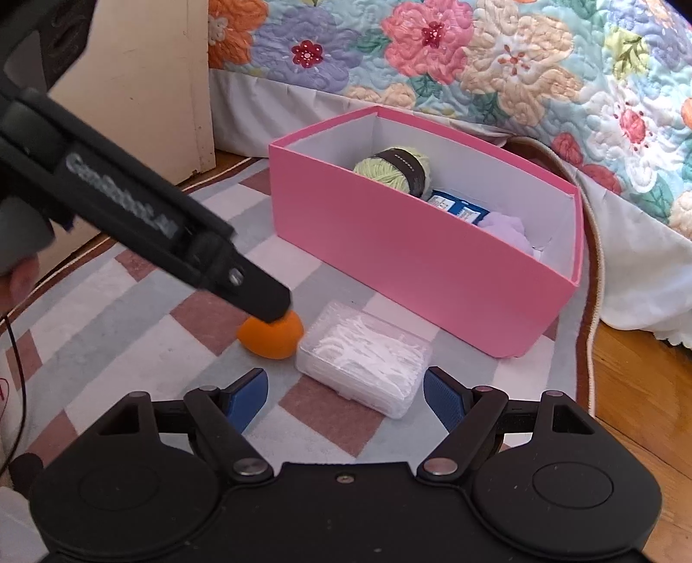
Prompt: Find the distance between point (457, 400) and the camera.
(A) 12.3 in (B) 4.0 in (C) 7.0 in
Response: B

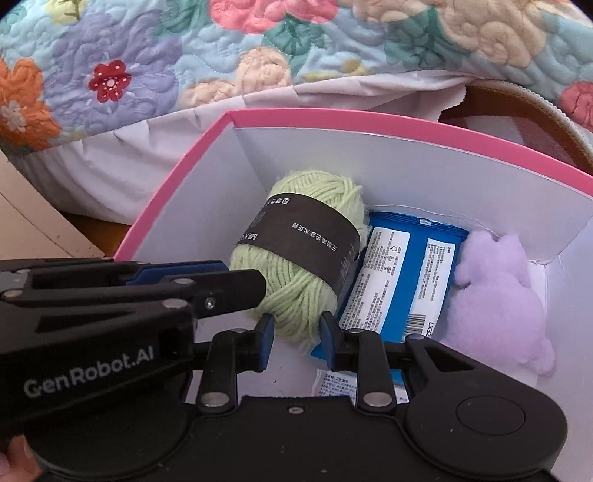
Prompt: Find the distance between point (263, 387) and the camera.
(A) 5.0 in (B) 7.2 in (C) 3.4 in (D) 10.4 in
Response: B

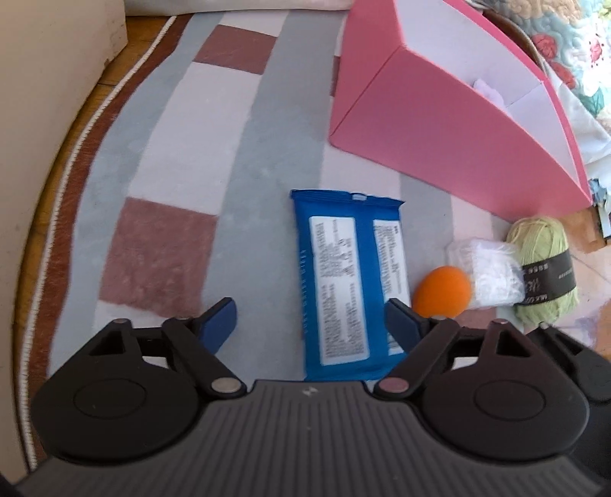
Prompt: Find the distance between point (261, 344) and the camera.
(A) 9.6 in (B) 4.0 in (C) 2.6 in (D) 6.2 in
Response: D

